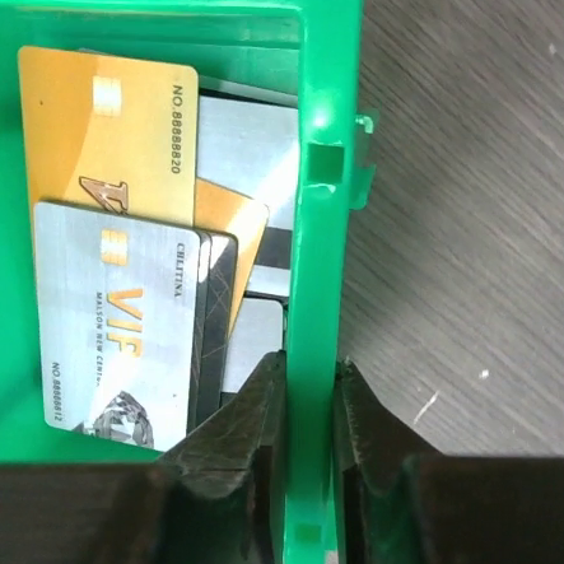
### With y measured upward from the image's bottom edge, is the y of the silver card at pixel (116, 261) less than the y of the yellow card at pixel (108, 106)?
yes

### Going to the yellow card at pixel (108, 106) and then back again, does the gripper move rightward first, in the camera's view?
no

